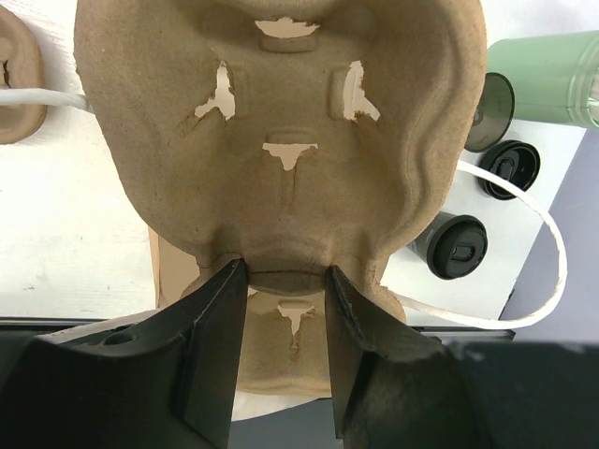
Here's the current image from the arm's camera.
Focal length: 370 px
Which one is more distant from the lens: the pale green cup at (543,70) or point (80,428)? The pale green cup at (543,70).
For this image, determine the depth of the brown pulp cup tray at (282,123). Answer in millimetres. 140 millimetres.
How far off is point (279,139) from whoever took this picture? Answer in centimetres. 14.4 centimetres.
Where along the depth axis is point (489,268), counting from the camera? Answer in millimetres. 677 millimetres.
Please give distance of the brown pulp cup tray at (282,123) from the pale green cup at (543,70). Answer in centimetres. 43.3 centimetres.
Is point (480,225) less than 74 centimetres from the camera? Yes.
